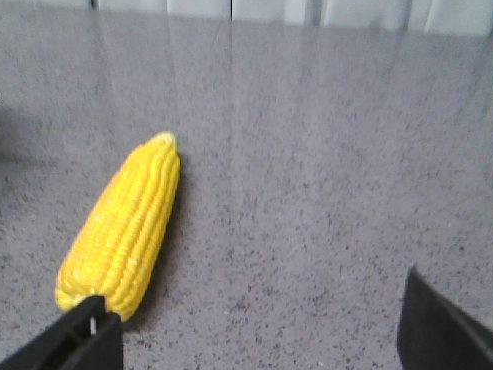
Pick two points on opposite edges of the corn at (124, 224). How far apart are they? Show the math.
Actual size ≈ 5.0 cm
Endpoints: (90, 213), (164, 237)
Size in pixels = √((164 − 90)² + (237 − 213)²) = 78 px
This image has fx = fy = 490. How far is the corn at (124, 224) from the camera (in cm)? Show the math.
Depth = focal length × actual size / size in pixels = 490 × 5.0 / 78 = 31.4 cm
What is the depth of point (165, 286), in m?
0.327
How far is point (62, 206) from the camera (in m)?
0.383
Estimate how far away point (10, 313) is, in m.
0.308
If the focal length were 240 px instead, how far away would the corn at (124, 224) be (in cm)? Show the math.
Depth = focal length × actual size / size in pixels = 240 × 5.0 / 78 = 15.4 cm
